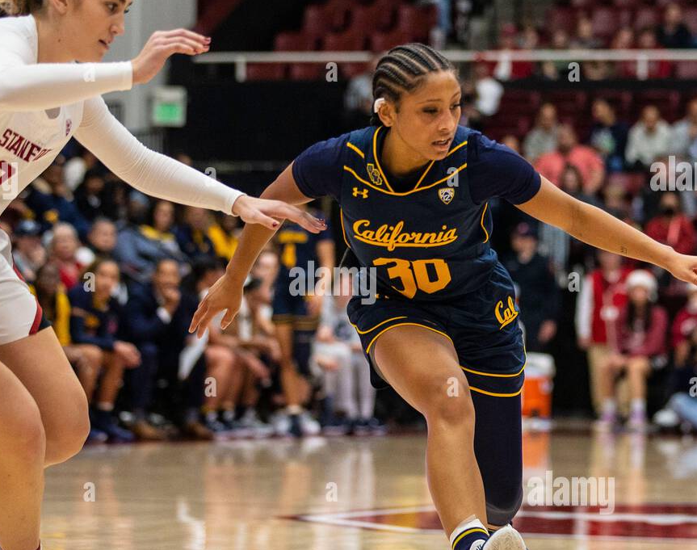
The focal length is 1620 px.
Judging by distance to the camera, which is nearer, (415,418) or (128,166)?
(128,166)

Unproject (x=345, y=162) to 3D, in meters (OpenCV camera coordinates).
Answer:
(-0.01, -0.34, 4.94)

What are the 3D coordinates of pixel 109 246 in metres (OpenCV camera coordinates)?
(-1.92, -0.23, 12.95)

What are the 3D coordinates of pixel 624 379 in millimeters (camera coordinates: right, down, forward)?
(2757, 1048, 16145)

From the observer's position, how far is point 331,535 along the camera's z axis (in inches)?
273

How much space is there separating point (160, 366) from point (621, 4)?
1147cm

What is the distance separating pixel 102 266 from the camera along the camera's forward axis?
12294 millimetres

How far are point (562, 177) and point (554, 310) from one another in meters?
1.37

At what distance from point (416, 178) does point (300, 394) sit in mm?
9253

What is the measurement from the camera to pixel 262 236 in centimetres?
492

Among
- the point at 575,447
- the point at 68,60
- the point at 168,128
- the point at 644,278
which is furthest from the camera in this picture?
the point at 168,128

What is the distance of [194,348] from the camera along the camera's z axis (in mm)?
13094

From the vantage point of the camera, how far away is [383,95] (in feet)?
16.0

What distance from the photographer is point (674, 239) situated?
1604 centimetres

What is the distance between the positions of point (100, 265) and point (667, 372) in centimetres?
639

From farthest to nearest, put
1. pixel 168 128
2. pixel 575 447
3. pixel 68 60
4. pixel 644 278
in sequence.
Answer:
pixel 168 128
pixel 644 278
pixel 575 447
pixel 68 60

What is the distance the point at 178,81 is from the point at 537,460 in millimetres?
10405

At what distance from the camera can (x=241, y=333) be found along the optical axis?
1388cm

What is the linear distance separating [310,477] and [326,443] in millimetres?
3173

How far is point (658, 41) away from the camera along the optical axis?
20459 millimetres

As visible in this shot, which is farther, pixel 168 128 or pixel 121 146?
pixel 168 128

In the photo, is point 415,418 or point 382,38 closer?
point 415,418

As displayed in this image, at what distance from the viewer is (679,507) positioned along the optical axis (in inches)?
333
